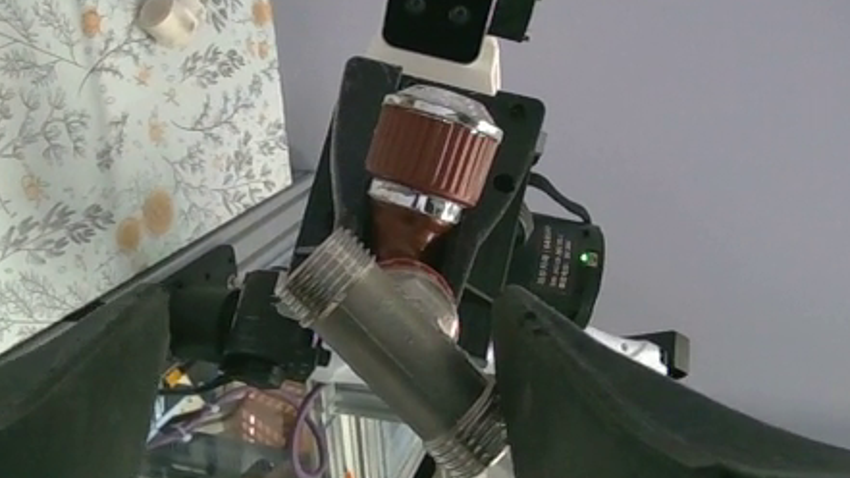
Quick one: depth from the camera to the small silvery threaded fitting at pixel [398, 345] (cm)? 13.8 centimeters
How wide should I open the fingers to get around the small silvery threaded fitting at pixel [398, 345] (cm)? 1.8 centimeters
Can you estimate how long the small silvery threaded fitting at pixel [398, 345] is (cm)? 5.0 centimeters
